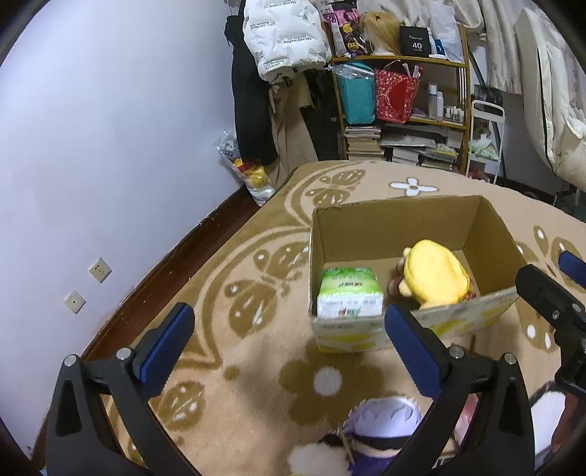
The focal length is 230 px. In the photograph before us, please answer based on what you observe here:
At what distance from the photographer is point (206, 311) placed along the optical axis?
0.329 m

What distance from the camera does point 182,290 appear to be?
375 millimetres

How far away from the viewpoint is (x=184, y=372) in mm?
255

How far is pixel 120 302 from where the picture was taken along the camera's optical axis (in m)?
0.831

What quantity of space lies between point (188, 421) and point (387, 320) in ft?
0.854

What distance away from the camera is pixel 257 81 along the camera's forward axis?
84.5 cm

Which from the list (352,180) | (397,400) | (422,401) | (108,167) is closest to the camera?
(397,400)

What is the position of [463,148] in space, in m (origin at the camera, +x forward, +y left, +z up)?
(0.829, -0.883, 0.463)

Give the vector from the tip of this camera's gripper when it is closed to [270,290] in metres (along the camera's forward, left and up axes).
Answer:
(0.206, 0.030, -0.042)

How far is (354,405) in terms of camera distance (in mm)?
188

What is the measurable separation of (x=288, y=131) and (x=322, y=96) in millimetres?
311

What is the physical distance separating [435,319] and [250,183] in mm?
1176

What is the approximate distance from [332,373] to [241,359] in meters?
0.114

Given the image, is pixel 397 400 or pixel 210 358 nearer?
pixel 397 400

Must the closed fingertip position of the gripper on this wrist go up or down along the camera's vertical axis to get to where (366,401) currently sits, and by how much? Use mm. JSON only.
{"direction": "down", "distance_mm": 114}

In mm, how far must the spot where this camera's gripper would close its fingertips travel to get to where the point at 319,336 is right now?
92

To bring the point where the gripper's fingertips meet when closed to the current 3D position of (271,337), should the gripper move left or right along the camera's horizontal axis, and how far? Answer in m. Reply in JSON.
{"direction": "left", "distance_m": 0.023}

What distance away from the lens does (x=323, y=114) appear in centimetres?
111.7

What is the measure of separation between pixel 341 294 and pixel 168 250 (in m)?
1.098

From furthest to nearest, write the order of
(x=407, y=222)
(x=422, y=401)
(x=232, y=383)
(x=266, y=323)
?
(x=266, y=323)
(x=407, y=222)
(x=232, y=383)
(x=422, y=401)

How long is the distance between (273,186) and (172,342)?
121.6 cm

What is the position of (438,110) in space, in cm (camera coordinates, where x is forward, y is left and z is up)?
(82.6, -75.9, 65.6)

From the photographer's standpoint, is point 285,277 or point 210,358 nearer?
point 210,358

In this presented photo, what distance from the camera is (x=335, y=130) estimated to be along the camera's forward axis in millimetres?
1133

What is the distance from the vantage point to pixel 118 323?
807 mm

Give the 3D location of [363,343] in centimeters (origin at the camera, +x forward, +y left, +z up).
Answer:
(20.8, -7.6, -10.8)
